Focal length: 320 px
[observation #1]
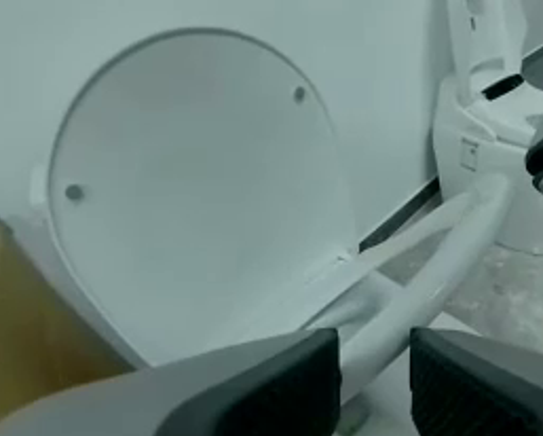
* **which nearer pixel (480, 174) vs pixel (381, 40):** Pixel (381, 40)
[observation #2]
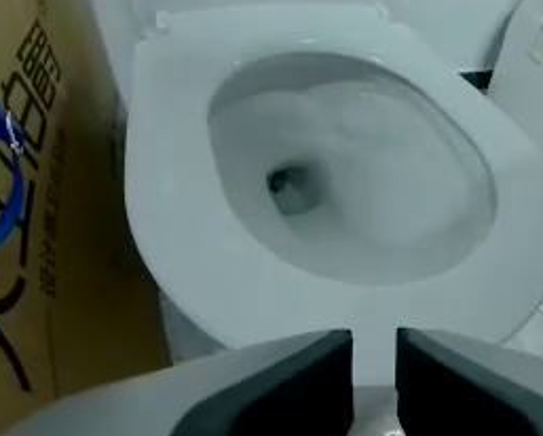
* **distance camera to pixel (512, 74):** 727 millimetres
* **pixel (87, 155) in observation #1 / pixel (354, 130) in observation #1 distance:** 663 millimetres
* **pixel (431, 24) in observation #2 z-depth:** 725 millimetres
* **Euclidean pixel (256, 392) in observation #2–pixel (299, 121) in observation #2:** 440 millimetres
